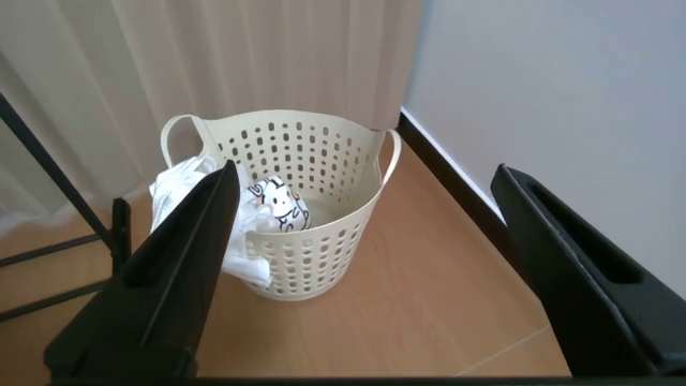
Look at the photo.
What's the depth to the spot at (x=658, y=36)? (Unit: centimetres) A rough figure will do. 54 cm
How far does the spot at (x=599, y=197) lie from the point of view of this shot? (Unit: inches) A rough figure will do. 28 in
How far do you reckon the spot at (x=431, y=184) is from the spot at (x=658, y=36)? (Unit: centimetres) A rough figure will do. 68 cm
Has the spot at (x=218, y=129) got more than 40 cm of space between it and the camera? yes
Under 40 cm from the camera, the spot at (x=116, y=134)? no
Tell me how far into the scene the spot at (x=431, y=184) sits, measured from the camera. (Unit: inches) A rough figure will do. 46 in
